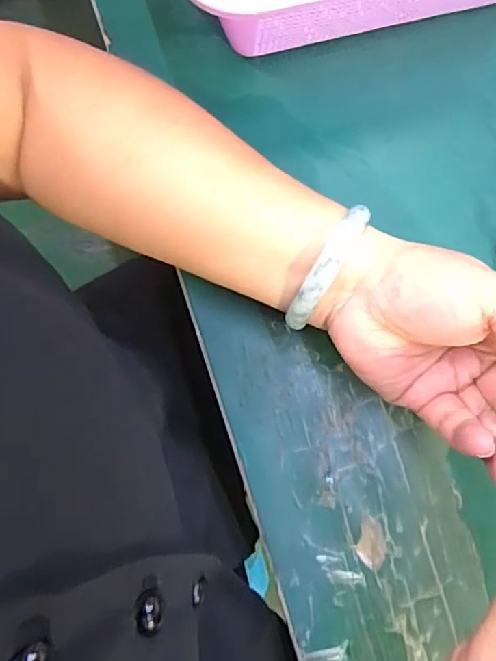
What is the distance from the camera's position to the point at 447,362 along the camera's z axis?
0.825ft

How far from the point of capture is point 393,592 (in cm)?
28.0

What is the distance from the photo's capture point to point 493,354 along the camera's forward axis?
246 millimetres

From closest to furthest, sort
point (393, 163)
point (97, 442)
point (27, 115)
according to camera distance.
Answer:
1. point (97, 442)
2. point (27, 115)
3. point (393, 163)

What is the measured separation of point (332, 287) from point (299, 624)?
15.9 centimetres

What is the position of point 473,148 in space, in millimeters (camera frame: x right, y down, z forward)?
(145, -118, 321)

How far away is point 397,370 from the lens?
25.0cm

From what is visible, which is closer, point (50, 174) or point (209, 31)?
point (50, 174)

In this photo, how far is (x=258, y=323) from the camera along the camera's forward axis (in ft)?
0.993

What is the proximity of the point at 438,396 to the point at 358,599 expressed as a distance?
4.14 inches

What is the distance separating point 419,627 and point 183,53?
0.346 m

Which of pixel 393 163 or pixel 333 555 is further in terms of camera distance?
pixel 393 163

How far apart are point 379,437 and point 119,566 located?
0.149 metres

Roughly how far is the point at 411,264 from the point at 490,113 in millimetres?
176

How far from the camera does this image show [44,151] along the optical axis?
0.821 feet

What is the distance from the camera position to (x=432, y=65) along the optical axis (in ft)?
1.076

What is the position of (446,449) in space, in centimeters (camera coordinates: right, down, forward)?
(10.6, 5.9, 29.3)

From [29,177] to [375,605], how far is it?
263mm

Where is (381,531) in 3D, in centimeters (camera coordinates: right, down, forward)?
(6.8, 9.4, 28.5)

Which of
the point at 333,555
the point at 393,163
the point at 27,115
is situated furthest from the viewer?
the point at 393,163

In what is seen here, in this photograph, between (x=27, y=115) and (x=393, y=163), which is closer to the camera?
(x=27, y=115)

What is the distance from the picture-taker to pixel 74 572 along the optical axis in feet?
0.586

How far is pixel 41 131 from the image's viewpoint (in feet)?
0.818
